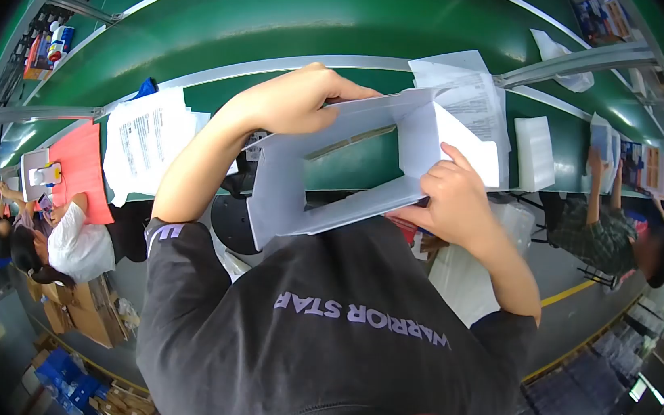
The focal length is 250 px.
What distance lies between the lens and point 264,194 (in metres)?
0.317

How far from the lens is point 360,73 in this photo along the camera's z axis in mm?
607

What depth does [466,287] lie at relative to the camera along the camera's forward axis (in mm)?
1203

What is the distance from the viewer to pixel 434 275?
1531 mm

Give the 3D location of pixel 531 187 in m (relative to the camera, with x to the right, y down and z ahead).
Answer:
(0.675, -0.075, 0.638)

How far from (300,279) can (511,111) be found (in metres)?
0.842

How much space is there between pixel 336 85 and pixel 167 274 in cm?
26.5

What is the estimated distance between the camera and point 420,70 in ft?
2.006

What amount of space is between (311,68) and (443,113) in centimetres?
18.9

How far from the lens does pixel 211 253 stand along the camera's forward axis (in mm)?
307

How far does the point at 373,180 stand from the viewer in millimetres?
616

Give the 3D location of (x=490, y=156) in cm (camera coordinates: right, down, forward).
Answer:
(19.9, -6.6, 26.3)

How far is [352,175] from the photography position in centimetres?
65.2

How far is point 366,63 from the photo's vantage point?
0.601 m

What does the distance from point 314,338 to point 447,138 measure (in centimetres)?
28.3

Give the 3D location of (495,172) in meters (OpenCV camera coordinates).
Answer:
(0.207, -0.046, 0.264)
